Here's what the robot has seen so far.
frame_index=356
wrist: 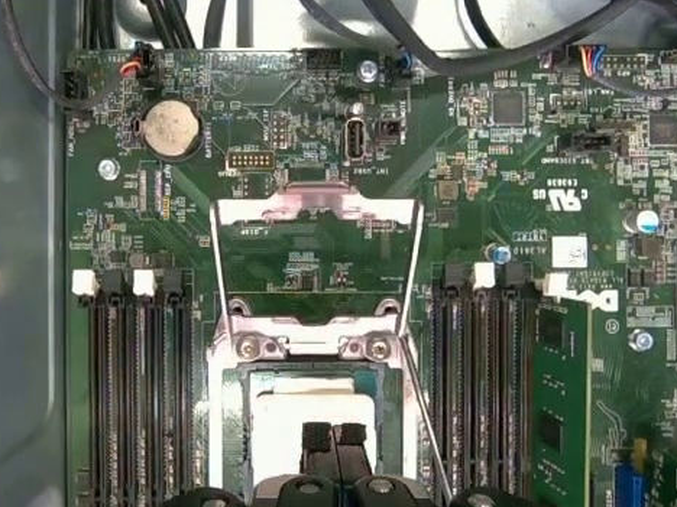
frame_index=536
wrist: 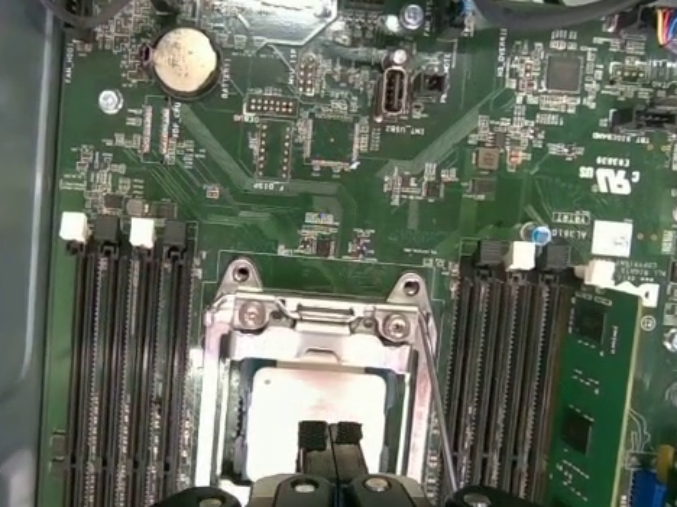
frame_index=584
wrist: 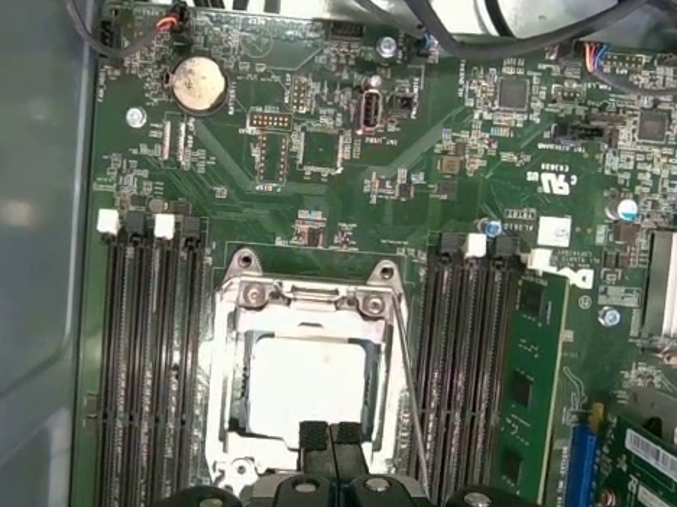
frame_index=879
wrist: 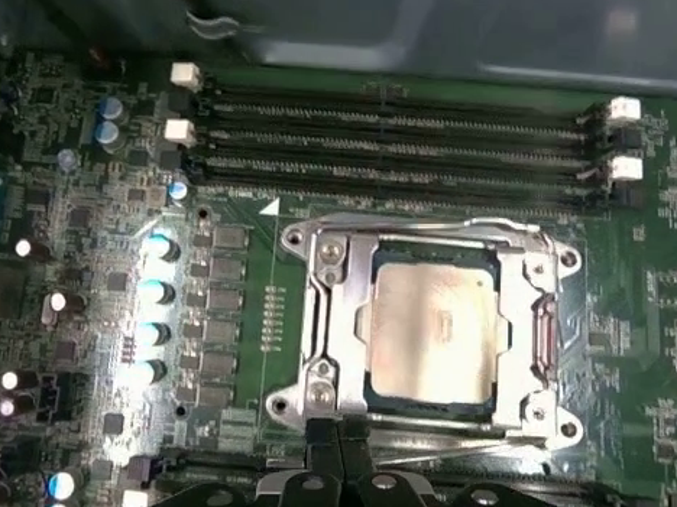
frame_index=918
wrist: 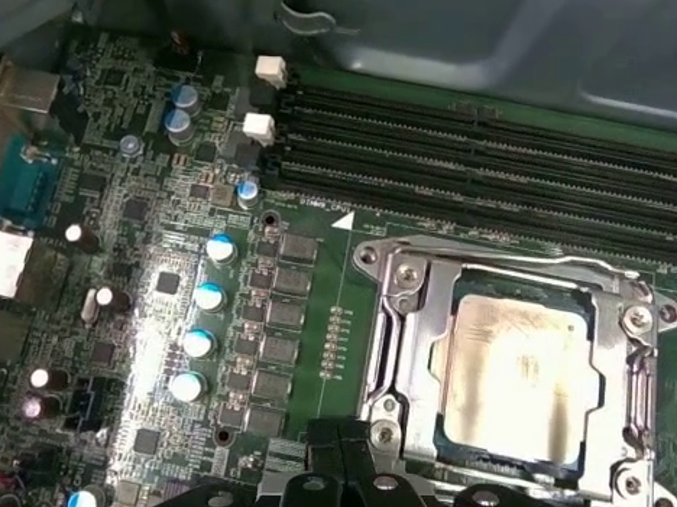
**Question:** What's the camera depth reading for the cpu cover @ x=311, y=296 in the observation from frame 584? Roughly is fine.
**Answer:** 22 cm

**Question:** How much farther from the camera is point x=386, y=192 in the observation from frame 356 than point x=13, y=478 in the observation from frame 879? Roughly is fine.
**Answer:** 4 cm

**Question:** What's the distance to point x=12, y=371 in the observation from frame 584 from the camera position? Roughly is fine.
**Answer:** 17 cm

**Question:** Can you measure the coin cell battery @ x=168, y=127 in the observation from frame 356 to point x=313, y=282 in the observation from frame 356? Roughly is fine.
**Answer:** 8 cm

